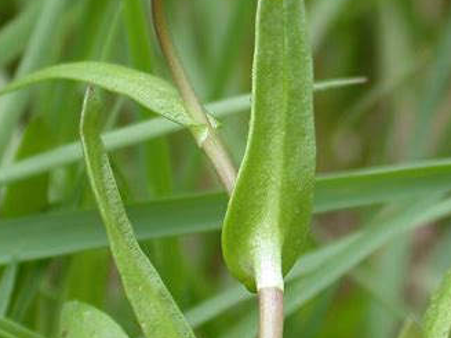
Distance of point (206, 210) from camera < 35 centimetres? yes
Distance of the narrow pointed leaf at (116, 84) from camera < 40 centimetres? yes
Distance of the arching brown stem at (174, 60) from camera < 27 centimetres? yes
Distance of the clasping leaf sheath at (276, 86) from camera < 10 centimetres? no
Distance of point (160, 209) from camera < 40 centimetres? yes
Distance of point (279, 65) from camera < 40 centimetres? yes
